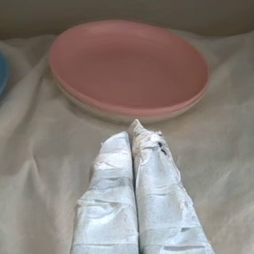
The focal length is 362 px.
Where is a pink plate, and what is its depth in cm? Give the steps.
Position in the image: (130, 65)
Edge pixels: (49, 57), (207, 85)
Apparent span = sqrt((207 - 49)^2 + (85 - 57)^2) = 160 px
Real span ≈ 18.5 cm
Depth = focal length * real span / apparent span = 362 * 18.5 / 160 = 41.9 cm
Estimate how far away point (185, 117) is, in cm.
39.8
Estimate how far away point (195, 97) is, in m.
0.390
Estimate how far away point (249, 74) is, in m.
0.452
